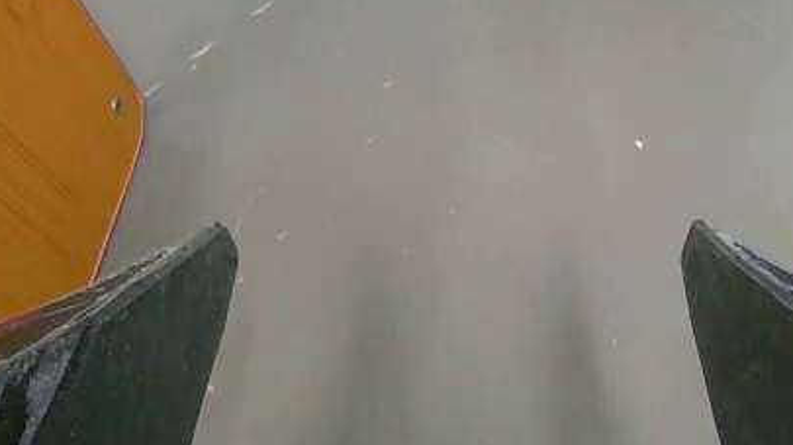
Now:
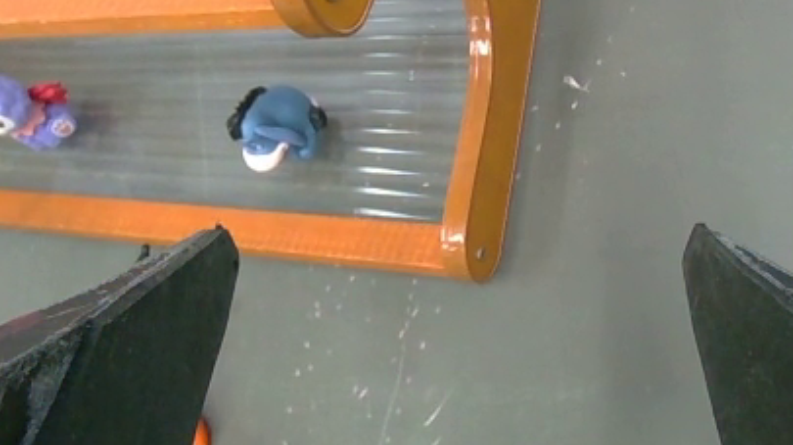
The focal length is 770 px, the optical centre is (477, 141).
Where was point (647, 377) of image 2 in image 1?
out of view
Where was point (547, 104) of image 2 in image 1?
hidden
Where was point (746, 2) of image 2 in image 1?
[405, 286]
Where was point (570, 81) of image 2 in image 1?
hidden
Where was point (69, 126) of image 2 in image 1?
out of view
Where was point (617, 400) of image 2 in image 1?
out of view
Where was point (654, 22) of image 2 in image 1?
[272, 303]
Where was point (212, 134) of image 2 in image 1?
out of view
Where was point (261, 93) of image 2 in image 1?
out of view
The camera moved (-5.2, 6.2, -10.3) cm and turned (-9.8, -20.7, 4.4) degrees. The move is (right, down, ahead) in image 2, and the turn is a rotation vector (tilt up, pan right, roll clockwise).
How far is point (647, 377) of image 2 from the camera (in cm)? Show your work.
Same point in image 1: out of view, so can't triangulate
Depth by eye ≈ 28.9 cm
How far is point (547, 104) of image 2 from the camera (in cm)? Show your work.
Same point in image 1: hidden, so can't triangulate
Depth by eye ≈ 34.6 cm
